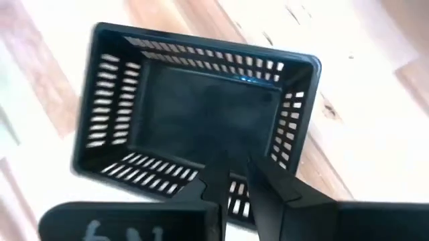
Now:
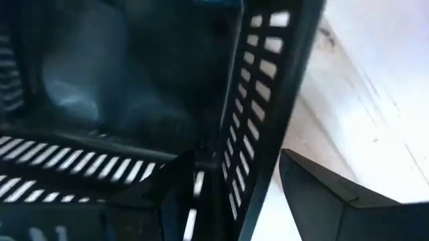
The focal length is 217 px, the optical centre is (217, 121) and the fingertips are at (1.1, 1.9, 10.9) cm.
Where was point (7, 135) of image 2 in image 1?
[133, 152]
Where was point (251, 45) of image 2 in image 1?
[285, 107]
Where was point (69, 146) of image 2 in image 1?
[168, 161]
